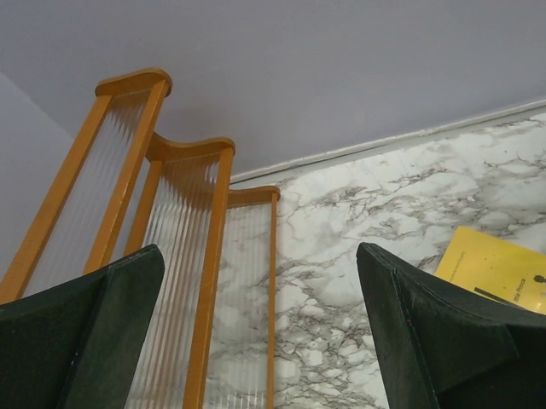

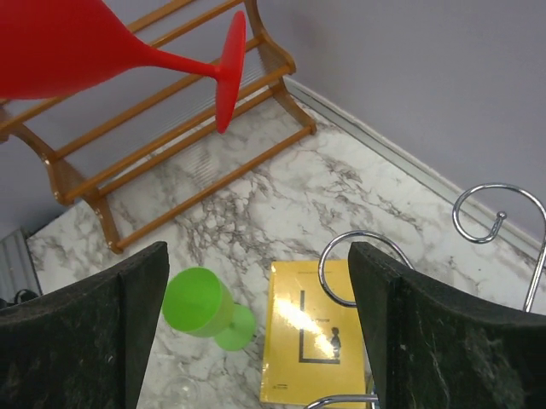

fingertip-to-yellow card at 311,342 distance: 0.406 meters
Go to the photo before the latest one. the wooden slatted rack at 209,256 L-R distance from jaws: 0.075 meters left
